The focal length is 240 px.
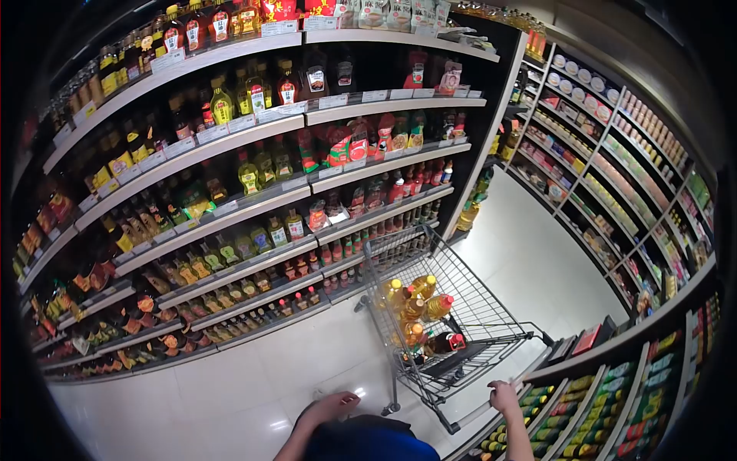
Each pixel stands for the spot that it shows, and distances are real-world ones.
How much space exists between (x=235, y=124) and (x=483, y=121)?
1140 millimetres

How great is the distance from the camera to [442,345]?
96.1 cm

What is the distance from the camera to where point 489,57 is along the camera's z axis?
0.77 m

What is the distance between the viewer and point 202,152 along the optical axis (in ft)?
1.62

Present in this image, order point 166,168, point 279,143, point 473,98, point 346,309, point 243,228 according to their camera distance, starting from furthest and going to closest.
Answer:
point 346,309
point 473,98
point 243,228
point 279,143
point 166,168

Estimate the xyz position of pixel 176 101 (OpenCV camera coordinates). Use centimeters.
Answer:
(-52.5, -33.4, 39.3)

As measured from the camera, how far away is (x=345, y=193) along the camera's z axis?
111.6 centimetres

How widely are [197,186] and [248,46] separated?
20.59 inches

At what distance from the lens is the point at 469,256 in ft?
7.77

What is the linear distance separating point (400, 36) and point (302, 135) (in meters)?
0.48

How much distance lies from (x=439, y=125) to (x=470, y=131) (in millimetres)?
207

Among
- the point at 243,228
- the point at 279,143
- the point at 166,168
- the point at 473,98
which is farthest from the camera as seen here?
the point at 473,98

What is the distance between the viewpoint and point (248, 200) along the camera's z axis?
0.73 metres

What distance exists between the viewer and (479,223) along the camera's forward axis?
2.50 metres

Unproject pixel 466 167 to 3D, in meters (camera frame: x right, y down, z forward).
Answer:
(0.557, -0.358, 1.315)

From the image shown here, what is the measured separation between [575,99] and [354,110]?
3403mm

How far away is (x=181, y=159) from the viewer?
46.4cm

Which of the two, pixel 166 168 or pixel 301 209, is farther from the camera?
pixel 301 209

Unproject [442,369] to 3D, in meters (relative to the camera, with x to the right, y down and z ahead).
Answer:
(0.280, 0.585, 0.811)

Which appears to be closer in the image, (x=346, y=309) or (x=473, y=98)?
(x=473, y=98)

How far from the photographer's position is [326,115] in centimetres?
64.6

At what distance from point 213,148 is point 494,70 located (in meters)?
1.22
